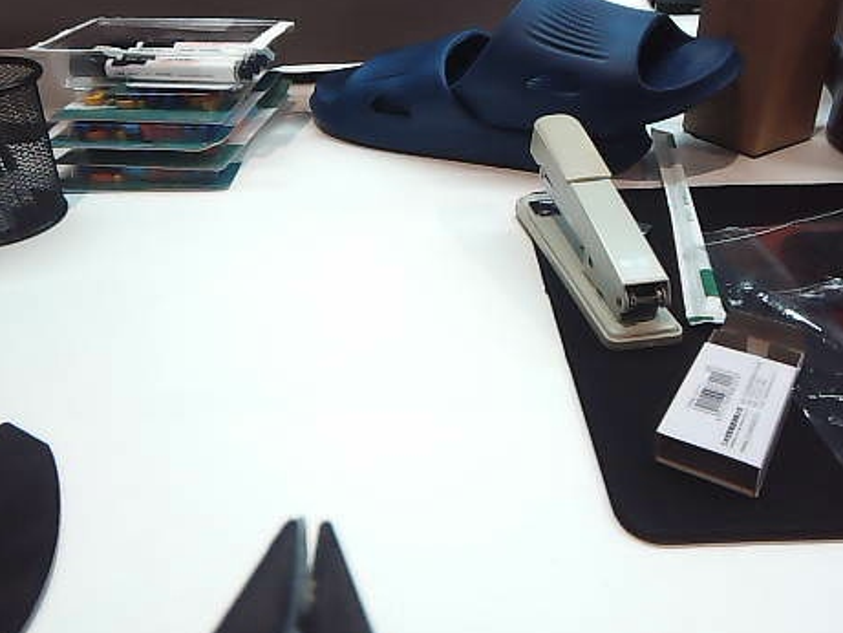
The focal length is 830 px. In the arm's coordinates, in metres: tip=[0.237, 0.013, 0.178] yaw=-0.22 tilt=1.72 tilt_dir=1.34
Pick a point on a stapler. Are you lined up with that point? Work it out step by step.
Stapler: at (595, 231)
Going straight down, the gripper lands: below the image
Error right in the image ≈ 0.100 m
Error up in the image ≈ 0.301 m
Image right, in the arm's axes = (cos(yaw), sin(yaw)) = (cos(-0.22), sin(-0.22)) = (0.976, -0.218)
Image up, in the arm's axes = (-sin(yaw), cos(yaw)) = (0.218, 0.976)
Move = error right * image right + error up * image up = 0.100 * (0.976, -0.218) + 0.301 * (0.218, 0.976) = (0.163, 0.272) m
Target = tip + move = (0.237, 0.013) + (0.163, 0.272) = (0.400, 0.285) m
Distance to move = sqrt(0.163^2 + 0.272^2) = 0.317 m
Lined up (within 0.02 m)? 0.317 >= 0.02, so no
